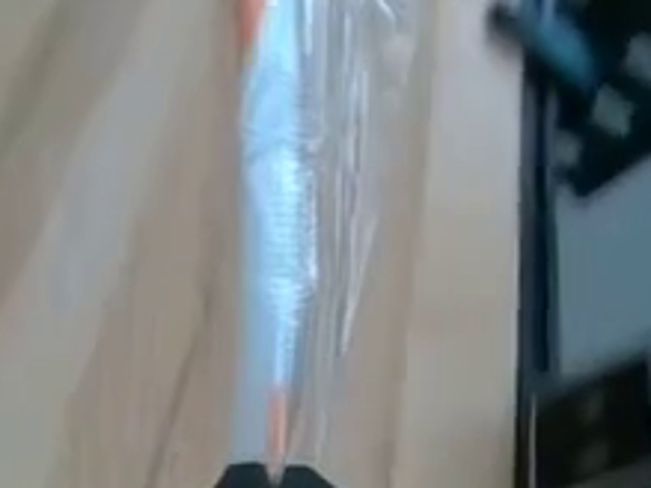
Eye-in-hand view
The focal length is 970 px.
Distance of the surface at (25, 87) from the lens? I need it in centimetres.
27.0
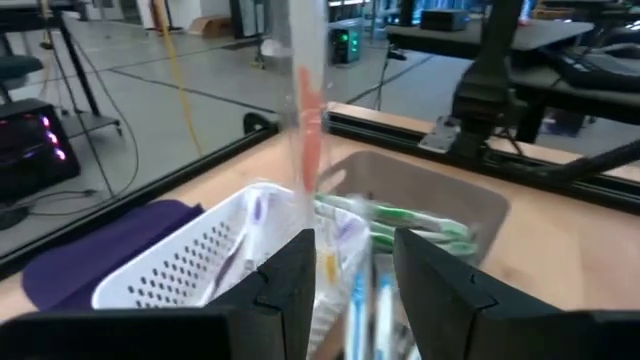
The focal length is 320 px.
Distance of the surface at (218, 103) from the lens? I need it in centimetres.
337.0
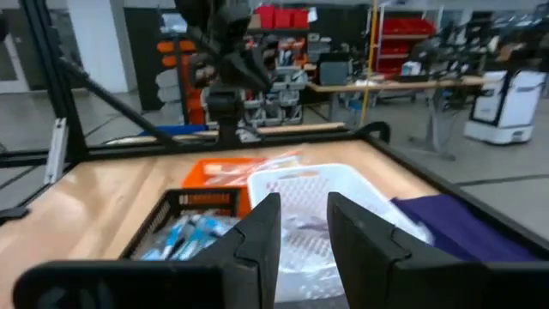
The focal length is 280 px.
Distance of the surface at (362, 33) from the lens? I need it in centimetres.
460.0
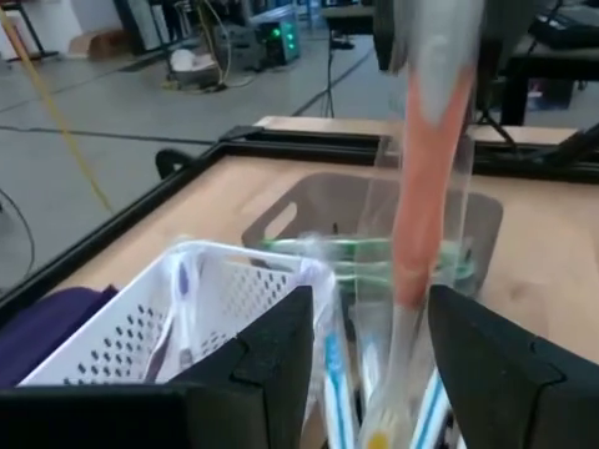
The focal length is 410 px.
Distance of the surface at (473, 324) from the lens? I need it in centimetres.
7.7
